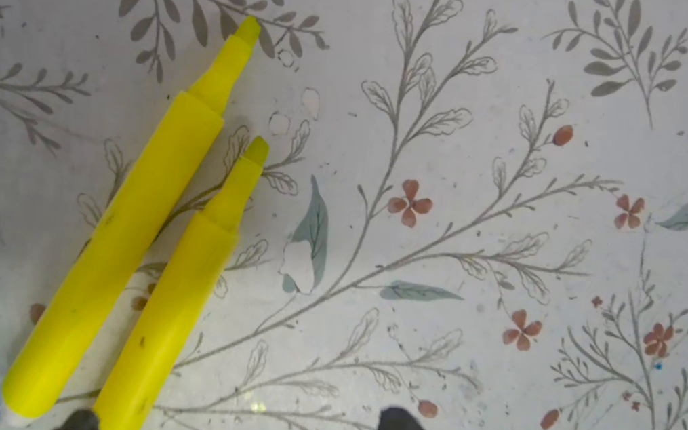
Question: Compare the surface at (525, 317) with the surface at (75, 372): which one is closer to the camera?
Answer: The surface at (75, 372)

Question: Need depth of the surface at (102, 364) from the camera. Use centimeters. Round it.
Answer: 13 centimeters

Question: Kindly provide the distance between the surface at (75, 372) and the surface at (669, 272). Use centimeters. Round it.
Answer: 21 centimeters

Question: how far away is the surface at (365, 293) from the surface at (162, 254)
Use centimeters. Round it.
Answer: 7 centimeters

Question: Depth to the surface at (162, 254), please. Use centimeters. Round it.
Answer: 13 centimeters

Question: Is the surface at (337, 415) or is the surface at (669, 272) the farther one from the camera?
Answer: The surface at (669, 272)

Question: How far into the scene is the surface at (365, 293), counting from the camera (centimeters)? Round it.
Answer: 16 centimeters

